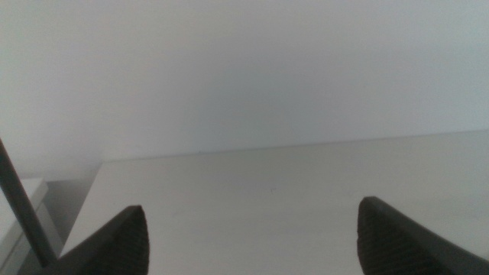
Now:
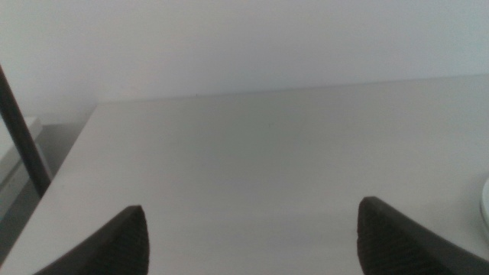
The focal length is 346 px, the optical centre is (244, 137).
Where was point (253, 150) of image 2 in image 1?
[256, 223]
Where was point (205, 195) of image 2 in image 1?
out of view
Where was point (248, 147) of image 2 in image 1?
[252, 219]
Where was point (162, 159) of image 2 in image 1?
[167, 234]
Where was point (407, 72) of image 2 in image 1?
[407, 128]
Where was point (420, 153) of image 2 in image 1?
hidden
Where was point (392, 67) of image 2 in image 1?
[392, 124]
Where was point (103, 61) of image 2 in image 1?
[108, 124]
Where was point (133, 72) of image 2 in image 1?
[138, 134]
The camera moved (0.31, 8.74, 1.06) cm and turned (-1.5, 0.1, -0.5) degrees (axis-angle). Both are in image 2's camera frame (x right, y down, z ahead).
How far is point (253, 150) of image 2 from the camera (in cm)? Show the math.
Same point in image 1: (256, 223)
Lens distortion: small
Corrected for the turn = (256, 223) rotated by (1.5, -0.1, 0.5) degrees = (255, 214)
Disparity in y = 214 - 150 = 64 px
Pixels from centre = 214 - 137 = 77 px
Depth = (focal length * move down - pixels from centre * move ahead) / disparity = (346 * 8.74 - 77 * 1.06) / 64 = (3024.04 - 81.62) / 64 = 2942.42 / 64 = 46.0 cm
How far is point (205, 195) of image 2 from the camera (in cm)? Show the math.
Same point in image 1: out of view, so can't triangulate
Depth: about 39.1 cm
